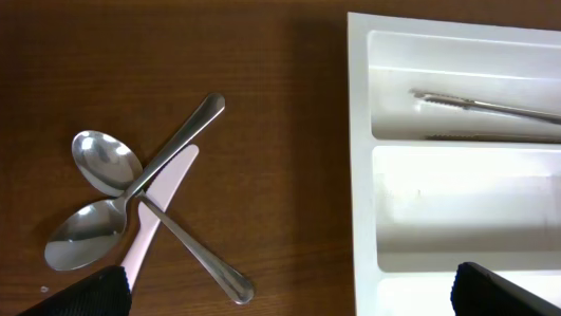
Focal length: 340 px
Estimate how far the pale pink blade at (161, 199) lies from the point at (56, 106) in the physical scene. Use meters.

0.127 m

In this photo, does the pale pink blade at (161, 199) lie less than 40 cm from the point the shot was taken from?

Yep

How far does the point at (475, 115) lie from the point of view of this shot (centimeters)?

33.7 cm

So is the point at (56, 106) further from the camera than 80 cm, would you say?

Nope

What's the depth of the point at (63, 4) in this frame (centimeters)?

33.2 cm

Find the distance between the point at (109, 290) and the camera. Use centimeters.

8.8 cm

